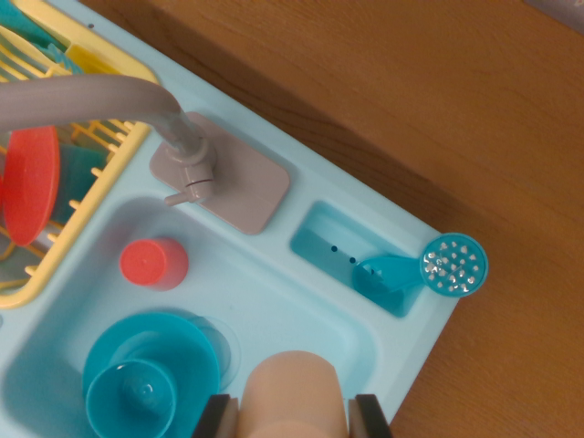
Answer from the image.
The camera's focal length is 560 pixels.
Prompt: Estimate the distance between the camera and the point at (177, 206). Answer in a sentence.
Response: Along the camera's viewing axis, the point at (177, 206) is 14.4 inches out.

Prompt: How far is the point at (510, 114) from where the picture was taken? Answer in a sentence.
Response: The point at (510, 114) has a depth from the camera of 19.0 inches.

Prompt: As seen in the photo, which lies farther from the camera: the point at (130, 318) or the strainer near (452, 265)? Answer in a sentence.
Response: Checking the point at (130, 318) against the strainer near (452, 265), the farther from the camera turns out to be the point at (130, 318).

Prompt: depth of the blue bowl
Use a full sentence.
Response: The distance from the camera to the blue bowl comes out to 16.1 inches.

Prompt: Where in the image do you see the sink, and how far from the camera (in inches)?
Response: (274, 301), 16.8 inches

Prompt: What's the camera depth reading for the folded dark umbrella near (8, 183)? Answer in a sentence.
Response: I can't tell, because I don't see any folded dark umbrella.

